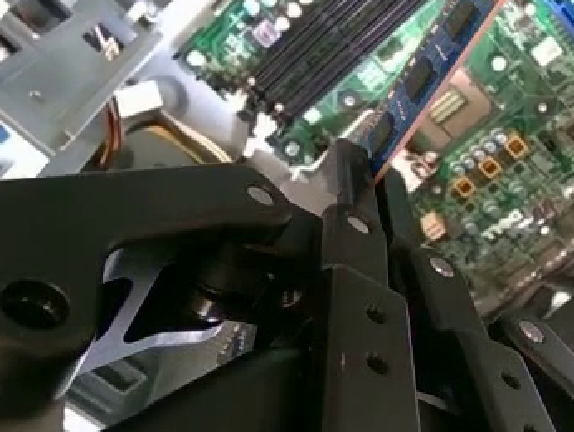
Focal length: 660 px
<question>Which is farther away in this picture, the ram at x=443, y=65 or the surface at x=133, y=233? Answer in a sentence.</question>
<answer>The ram at x=443, y=65 is more distant.</answer>
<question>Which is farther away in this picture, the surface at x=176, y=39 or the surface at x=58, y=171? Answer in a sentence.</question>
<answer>The surface at x=176, y=39 is more distant.</answer>
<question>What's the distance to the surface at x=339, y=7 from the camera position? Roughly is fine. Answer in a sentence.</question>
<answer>Its depth is about 0.33 m.</answer>
